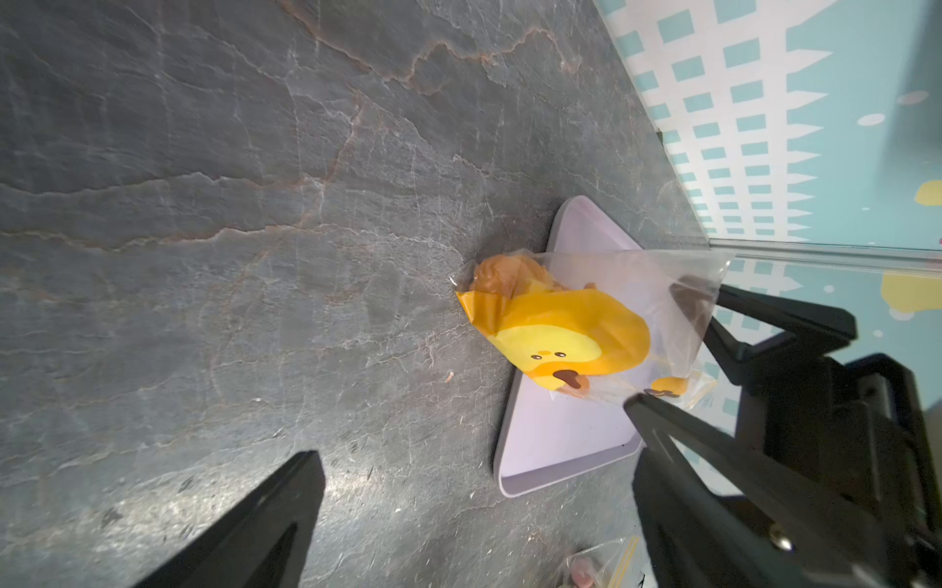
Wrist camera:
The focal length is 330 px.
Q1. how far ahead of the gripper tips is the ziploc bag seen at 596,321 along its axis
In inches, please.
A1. around 4.0 inches

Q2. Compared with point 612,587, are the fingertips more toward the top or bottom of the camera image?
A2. top

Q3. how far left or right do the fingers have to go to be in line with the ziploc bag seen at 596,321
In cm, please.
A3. right by 7.1 centimeters

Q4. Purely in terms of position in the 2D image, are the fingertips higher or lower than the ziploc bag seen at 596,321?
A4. lower

